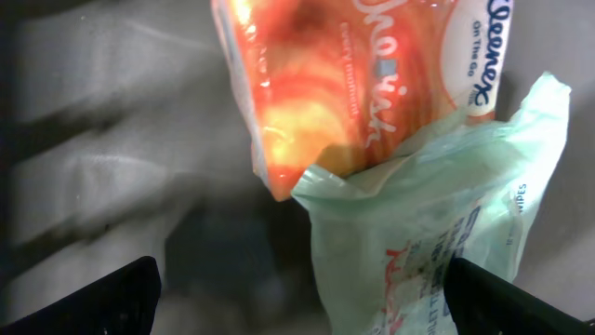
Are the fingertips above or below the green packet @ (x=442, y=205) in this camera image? Below.
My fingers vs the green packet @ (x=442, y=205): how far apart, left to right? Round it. Right: 4 centimetres.
